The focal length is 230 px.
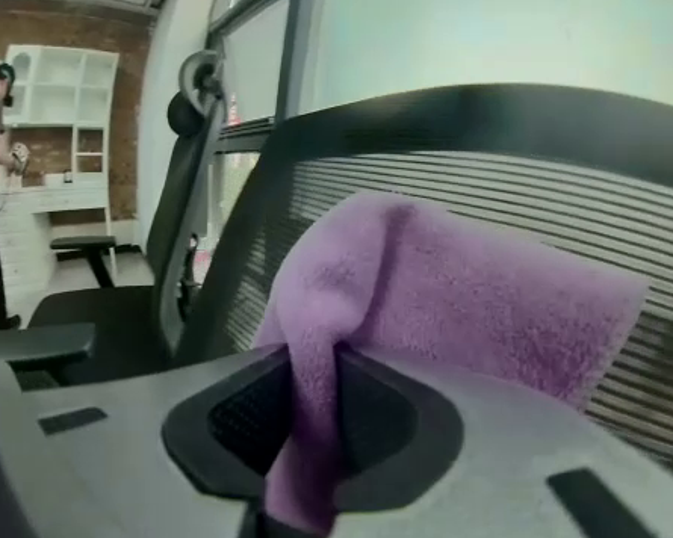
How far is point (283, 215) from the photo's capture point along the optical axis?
175mm

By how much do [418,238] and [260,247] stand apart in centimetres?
12.3

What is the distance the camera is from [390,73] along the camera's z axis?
1.752 feet

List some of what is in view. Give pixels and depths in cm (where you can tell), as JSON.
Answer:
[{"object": "ribbed mesh", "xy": [646, 213]}, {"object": "cloth", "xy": [466, 290], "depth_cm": 10.4}]

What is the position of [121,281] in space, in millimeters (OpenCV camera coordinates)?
(-1718, 170, 1404)

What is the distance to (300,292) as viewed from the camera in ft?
0.33

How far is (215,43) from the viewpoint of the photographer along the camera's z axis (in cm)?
91.8

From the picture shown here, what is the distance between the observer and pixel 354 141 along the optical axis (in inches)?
5.80

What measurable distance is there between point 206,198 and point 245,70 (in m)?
0.85

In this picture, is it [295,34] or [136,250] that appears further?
[136,250]

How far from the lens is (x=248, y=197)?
0.18 meters

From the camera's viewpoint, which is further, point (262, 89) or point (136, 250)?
point (136, 250)

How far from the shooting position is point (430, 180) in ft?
0.41

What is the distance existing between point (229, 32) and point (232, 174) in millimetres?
1002

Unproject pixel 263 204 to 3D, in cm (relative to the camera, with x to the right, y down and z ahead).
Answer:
(-6.1, -5.4, 18.1)

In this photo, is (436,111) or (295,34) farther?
(295,34)

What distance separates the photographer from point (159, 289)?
0.37 m
